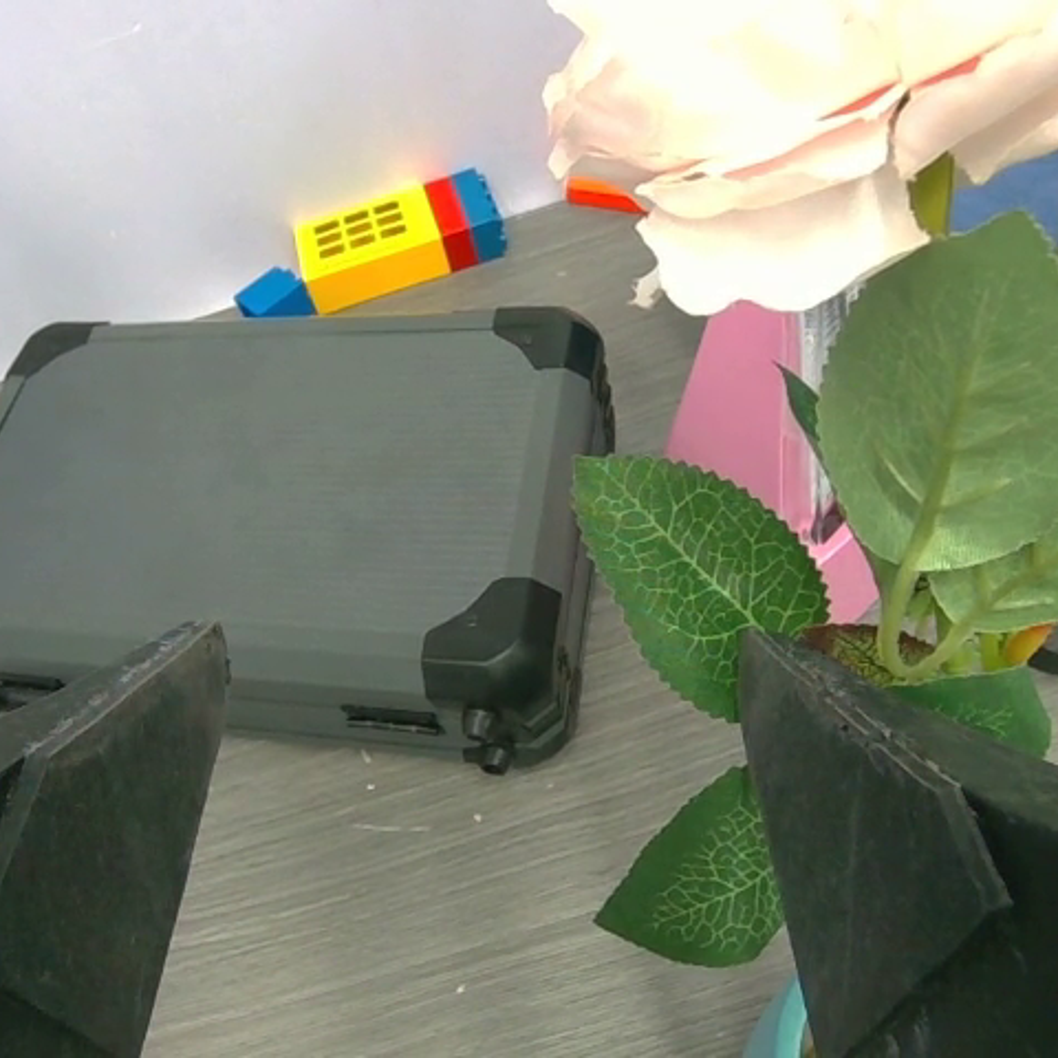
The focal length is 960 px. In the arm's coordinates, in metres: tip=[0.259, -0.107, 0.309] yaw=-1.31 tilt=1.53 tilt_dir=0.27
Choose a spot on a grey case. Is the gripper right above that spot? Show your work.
Grey case: at (292, 479)
Spot straight below the gripper: (623, 1021)
Error right in the image ≈ -0.129 m
Error up in the image ≈ 0.215 m
Image right, in the arm's axes = (cos(yaw), sin(yaw)) = (cos(-1.31), sin(-1.31)) = (0.258, -0.966)
Image up, in the arm's axes = (-sin(yaw), cos(yaw)) = (0.966, 0.258)
Move = error right * image right + error up * image up = -0.129 * (0.258, -0.966) + 0.215 * (0.966, 0.258) = (0.174, 0.180) m
New position = tip + move = (0.259, -0.107) + (0.174, 0.180) = (0.433, 0.073) m
Distance to move = sqrt(0.174^2 + 0.180^2) = 0.250 m
Lined up (within 0.02 m)? 0.250 >= 0.02, so no
